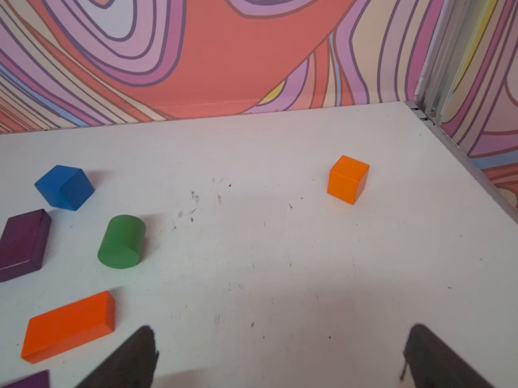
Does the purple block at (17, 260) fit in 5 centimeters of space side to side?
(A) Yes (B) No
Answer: A
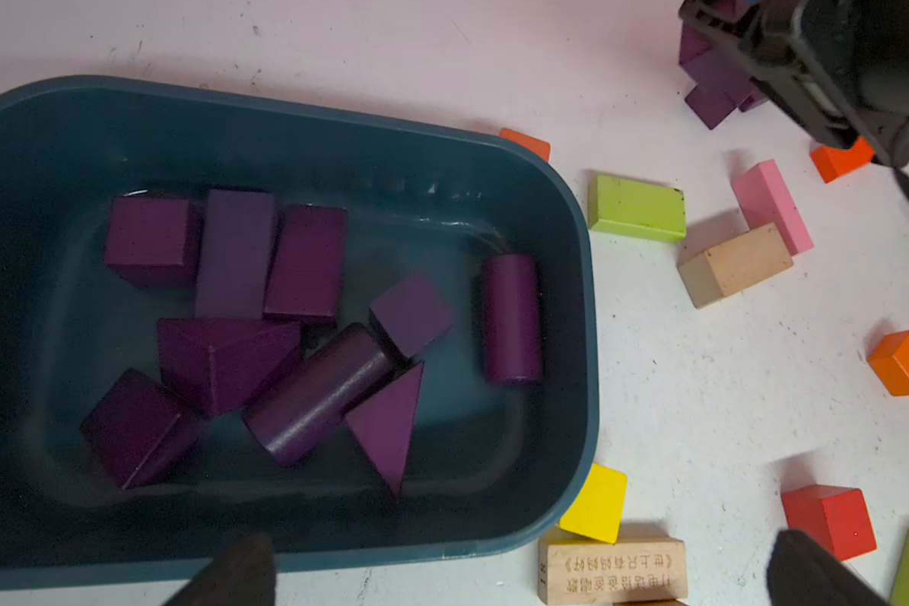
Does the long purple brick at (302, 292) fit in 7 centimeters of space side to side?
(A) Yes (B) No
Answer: A
